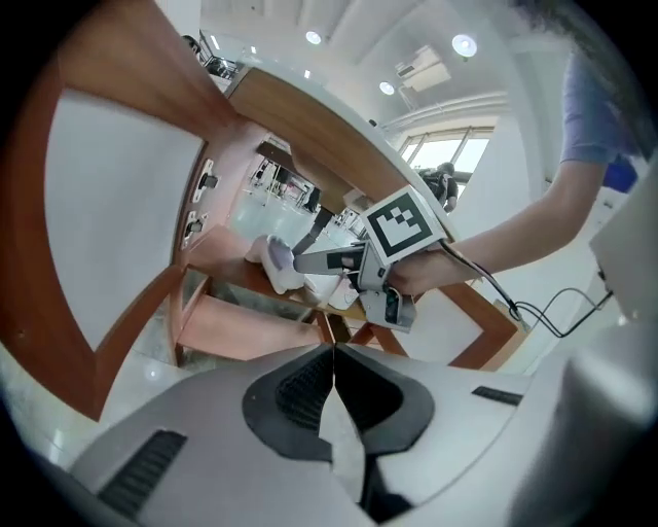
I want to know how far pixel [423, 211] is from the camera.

~5.4 inches.

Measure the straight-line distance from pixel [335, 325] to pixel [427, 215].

~29.0 inches.

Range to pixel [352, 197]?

~13.7 inches.

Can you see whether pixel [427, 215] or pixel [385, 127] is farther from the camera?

Pixel [385, 127].

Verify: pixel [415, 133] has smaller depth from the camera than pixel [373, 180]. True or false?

False.

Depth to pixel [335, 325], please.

~30.4 inches.

